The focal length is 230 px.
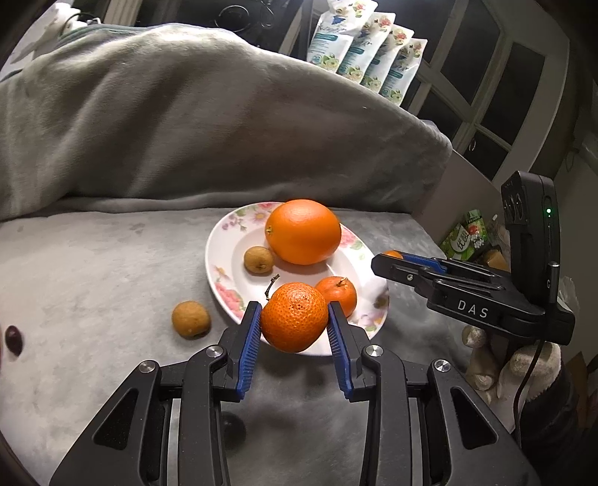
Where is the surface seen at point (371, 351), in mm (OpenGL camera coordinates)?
(29, -39, -77)

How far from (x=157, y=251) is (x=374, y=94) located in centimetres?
32.6

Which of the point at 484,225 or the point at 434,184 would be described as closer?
the point at 434,184

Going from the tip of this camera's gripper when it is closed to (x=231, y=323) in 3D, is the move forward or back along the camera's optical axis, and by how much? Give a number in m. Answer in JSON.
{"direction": "forward", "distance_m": 0.046}

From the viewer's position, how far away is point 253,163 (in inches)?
10.23

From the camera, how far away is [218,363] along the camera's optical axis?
73mm

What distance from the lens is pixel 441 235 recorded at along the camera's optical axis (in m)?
0.673

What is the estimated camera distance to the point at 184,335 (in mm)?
147

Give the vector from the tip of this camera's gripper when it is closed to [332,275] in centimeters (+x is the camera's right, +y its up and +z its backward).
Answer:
(4.2, 0.6, -11.7)

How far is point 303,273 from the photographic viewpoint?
0.778ft

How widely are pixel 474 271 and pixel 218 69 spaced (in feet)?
0.993

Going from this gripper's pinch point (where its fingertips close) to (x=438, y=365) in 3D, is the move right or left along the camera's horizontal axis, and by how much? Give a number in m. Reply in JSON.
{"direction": "right", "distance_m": 0.053}

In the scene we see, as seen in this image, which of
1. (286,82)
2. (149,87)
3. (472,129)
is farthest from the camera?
(472,129)

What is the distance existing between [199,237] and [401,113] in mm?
330

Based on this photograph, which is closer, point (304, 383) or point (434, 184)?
point (304, 383)

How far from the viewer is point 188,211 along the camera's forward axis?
9.81 inches

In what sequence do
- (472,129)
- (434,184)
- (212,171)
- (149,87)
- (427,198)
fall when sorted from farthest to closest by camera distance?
(472,129) → (427,198) → (434,184) → (212,171) → (149,87)

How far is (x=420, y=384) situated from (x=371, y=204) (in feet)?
1.214

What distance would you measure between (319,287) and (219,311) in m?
0.088

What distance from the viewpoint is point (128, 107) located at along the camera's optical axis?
0.144 metres

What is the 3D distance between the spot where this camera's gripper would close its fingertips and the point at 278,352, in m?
0.062

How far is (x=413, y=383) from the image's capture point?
0.064m

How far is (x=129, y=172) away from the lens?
0.673ft

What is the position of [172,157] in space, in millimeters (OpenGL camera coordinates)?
(-134, 100, -211)

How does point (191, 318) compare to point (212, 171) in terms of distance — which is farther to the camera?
point (212, 171)

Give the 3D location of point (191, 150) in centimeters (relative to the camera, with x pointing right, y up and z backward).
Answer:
(-11.0, 10.6, -21.3)

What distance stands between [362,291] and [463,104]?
1.893 metres
